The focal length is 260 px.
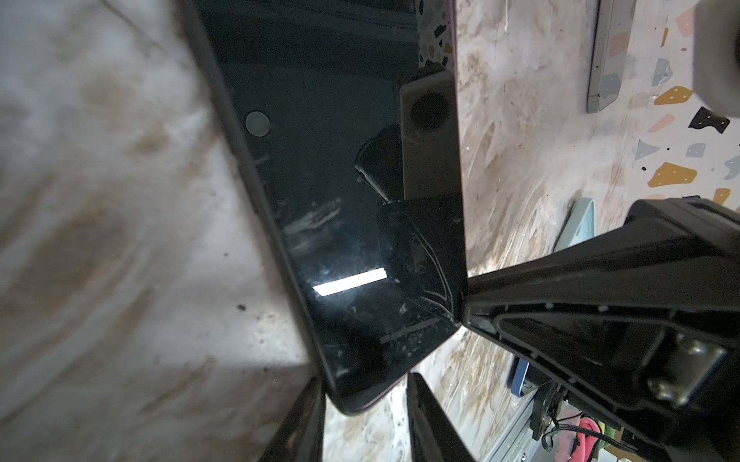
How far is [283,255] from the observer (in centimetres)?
7.6

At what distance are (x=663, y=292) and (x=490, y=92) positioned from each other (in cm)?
10.3

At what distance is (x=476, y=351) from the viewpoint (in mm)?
179

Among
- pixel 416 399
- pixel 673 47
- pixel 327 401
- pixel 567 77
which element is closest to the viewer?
pixel 416 399

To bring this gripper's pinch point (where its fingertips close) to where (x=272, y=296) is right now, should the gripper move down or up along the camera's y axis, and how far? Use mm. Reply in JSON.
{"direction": "up", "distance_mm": 36}

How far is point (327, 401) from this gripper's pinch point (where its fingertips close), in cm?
1.6

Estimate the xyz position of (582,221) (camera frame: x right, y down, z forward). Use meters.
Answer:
(0.226, -0.020, 0.270)

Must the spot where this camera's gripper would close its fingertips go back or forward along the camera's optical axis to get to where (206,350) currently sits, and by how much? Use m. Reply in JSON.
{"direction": "back", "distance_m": 0.024}

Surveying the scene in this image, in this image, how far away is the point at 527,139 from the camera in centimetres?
16.6

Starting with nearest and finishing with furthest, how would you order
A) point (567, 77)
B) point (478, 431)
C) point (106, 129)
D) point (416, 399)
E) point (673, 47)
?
point (106, 129) < point (416, 399) < point (567, 77) < point (478, 431) < point (673, 47)

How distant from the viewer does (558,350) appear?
4.39 inches

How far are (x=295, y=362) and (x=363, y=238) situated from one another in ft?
0.150

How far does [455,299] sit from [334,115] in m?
0.087

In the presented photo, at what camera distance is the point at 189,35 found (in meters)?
0.056

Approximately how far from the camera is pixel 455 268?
0.366ft

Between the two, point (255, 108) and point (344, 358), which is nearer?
point (255, 108)

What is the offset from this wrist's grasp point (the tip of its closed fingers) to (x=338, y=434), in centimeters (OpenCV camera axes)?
(-1.0, 2.4, 1.5)

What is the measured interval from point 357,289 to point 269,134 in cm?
5.3

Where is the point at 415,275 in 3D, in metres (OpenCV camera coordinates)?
(0.020, 0.012, 0.104)

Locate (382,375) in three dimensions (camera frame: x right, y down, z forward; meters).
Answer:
(0.007, 0.051, 0.107)

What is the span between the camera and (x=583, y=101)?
0.219 metres

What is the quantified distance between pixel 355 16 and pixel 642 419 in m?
0.162

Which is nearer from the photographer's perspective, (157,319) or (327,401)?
(157,319)

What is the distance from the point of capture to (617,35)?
0.212 meters

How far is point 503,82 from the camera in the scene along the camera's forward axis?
0.135 m

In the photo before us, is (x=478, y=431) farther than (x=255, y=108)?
Yes

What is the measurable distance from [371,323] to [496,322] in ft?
0.179
